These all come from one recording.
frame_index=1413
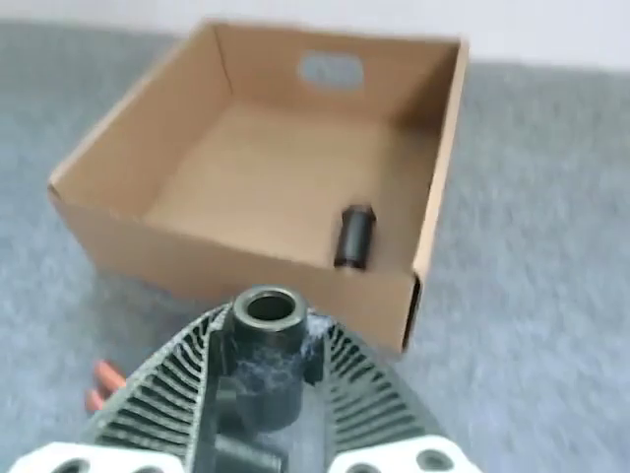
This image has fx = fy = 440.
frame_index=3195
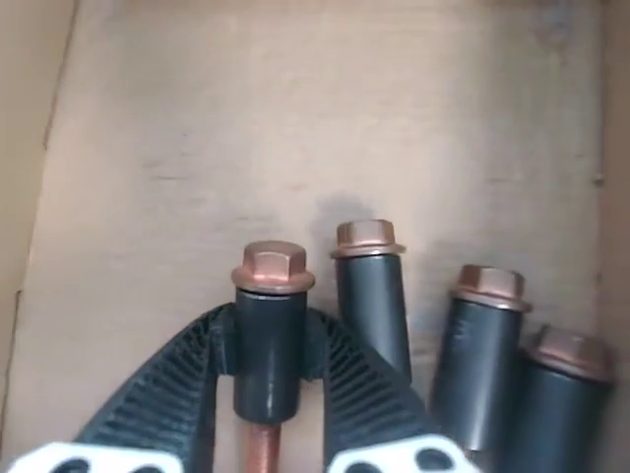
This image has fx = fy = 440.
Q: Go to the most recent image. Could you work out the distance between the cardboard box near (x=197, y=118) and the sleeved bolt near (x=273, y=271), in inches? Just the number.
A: 3.1
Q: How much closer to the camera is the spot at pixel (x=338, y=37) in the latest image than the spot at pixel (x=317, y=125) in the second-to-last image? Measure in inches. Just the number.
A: 7.8
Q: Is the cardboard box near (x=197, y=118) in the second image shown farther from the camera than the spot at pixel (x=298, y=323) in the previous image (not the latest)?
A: yes
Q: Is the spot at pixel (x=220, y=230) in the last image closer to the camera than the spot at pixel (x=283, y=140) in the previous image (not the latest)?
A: yes
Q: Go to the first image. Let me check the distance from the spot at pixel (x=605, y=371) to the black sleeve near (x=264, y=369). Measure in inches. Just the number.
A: 7.3
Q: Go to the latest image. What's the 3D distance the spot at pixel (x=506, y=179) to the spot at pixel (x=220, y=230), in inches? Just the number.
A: 3.8
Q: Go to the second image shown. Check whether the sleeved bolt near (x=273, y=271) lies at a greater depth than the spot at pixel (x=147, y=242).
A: no
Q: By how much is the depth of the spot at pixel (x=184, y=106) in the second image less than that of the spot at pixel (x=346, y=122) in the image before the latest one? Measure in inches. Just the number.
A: 7.5
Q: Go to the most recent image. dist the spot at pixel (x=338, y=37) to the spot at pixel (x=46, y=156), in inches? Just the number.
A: 4.7
